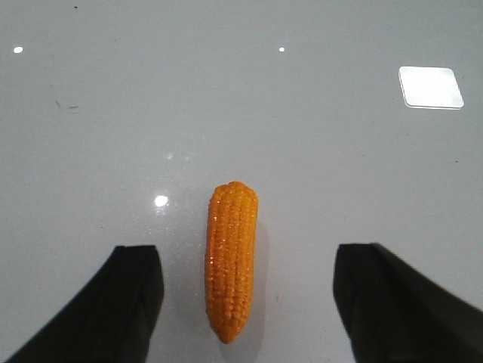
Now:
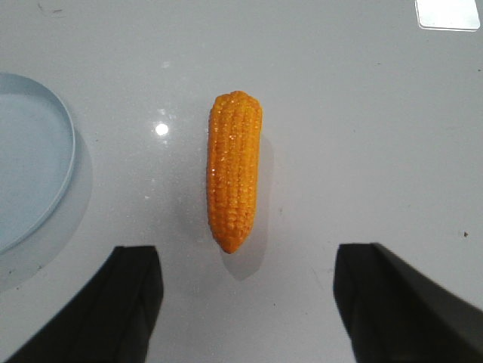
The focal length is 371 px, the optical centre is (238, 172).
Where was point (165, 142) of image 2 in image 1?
[167, 229]
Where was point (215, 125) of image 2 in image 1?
[214, 215]
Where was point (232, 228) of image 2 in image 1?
[229, 317]
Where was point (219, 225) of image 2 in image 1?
[217, 315]
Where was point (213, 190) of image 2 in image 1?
[211, 278]
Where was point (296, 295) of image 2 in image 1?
out of view
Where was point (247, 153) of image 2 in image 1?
[244, 241]
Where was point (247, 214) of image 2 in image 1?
[244, 302]
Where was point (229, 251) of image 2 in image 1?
[227, 341]
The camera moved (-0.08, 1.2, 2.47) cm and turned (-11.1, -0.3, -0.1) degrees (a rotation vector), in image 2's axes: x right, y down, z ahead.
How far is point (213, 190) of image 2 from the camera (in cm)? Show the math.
In image 1: (211, 278)
Lens distortion: small
Corrected for the turn = (211, 278) rotated by (11.1, 0.3, 0.1) degrees = (214, 203)
Disparity in y = 203 − 190 = 13 px
Pixels from centre = 203 − 172 = 31 px
Depth = (focal length × move down − pixels from centre × move ahead) / disparity = (371 × 1.2 − 31 × 2.47) / 13 = (445.2 − 76.57) / 13 = 368.63 / 13 = 28.4 cm
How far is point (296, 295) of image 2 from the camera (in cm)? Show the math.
In image 1: out of view, so can't triangulate
Depth by eye ≈ 28.9 cm
